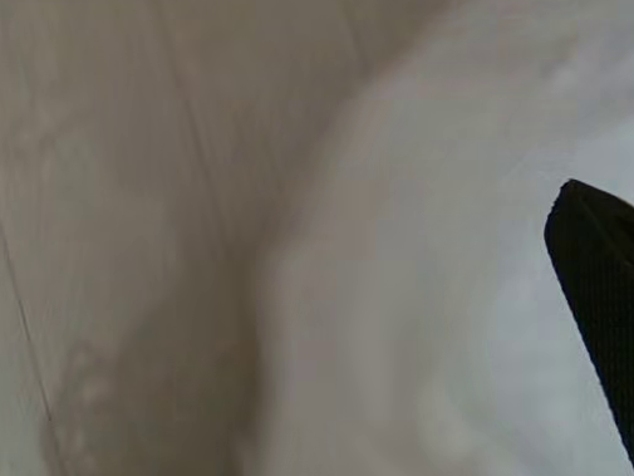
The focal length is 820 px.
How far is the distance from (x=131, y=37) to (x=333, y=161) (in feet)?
0.74

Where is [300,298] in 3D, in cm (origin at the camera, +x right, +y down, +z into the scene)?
(-1.7, 5.6, 76.3)

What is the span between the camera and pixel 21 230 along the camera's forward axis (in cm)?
68.1

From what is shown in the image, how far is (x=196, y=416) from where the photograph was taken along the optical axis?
2.320 ft

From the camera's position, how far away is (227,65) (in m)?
0.78

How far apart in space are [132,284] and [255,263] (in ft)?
0.38

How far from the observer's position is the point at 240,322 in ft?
2.42

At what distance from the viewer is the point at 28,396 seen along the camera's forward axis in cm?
66.2

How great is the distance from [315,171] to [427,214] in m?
0.12

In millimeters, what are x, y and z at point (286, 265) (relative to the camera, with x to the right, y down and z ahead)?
(-30, 26, 763)

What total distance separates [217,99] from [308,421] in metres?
0.31

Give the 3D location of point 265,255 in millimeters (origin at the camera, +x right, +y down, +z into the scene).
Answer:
(-49, 17, 758)

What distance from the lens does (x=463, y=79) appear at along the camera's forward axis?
2.872 feet

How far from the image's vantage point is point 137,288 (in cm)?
70.7

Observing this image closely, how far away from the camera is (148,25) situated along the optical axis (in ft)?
2.48

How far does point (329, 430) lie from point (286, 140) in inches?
10.71

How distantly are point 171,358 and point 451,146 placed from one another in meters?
0.36

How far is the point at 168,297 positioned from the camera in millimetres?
717
